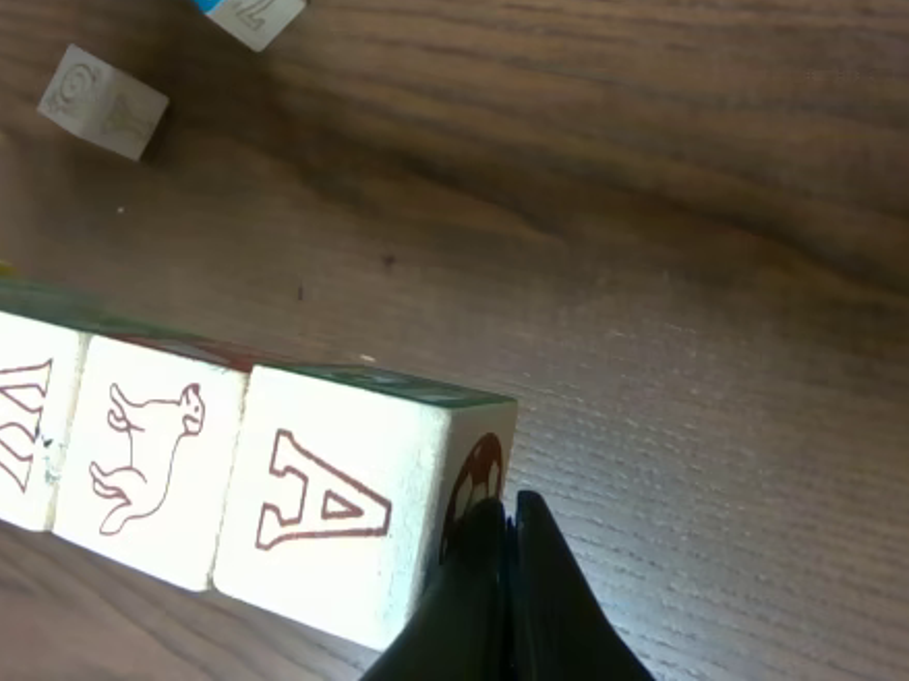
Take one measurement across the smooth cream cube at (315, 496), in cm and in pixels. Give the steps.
True size ≈ 2.9 cm
Opposite edges: (233, 480), (450, 523)
Size in the image = sqrt((450 - 233)^2 + (523 - 480)^2) = 221 px
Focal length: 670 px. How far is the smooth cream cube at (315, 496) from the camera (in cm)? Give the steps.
Depth = focal length * true size / size in the image = 670 * 2.9 / 221 = 8.8 cm
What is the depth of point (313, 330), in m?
0.243
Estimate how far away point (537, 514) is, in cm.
8.5
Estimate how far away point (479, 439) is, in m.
0.090
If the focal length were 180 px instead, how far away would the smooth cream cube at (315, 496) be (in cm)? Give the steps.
Depth = focal length * true size / size in the image = 180 * 2.9 / 221 = 2.4 cm
